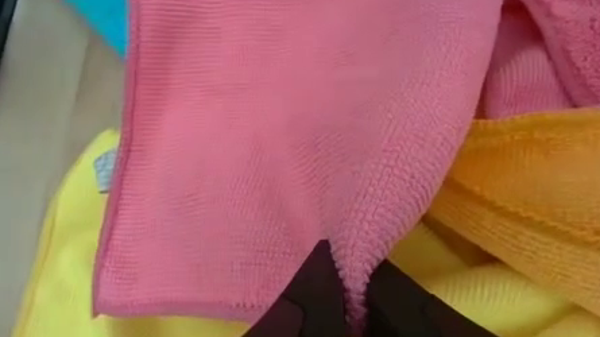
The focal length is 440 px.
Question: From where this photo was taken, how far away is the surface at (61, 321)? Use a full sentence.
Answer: The surface at (61, 321) appears at a camera distance of 0.198m.

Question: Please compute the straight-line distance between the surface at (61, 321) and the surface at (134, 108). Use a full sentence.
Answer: The segment joining the surface at (61, 321) and the surface at (134, 108) has a length of 0.105m.

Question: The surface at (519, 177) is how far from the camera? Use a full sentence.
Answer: The range from the camera to the surface at (519, 177) is 0.128m.

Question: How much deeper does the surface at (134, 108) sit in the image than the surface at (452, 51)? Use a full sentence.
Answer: The front-to-back separation from the surface at (452, 51) back to the surface at (134, 108) is 0.053m.

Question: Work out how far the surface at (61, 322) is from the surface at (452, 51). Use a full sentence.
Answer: A string stretched from the surface at (61, 322) to the surface at (452, 51) would measure 0.197m.

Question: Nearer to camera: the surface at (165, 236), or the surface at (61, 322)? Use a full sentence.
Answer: Of the surface at (61, 322) and the surface at (165, 236), the one nearer the lens is the surface at (165, 236).

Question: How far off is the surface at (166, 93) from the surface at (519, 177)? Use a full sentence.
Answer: distance from the surface at (519, 177) to the surface at (166, 93) is roughly 0.131m

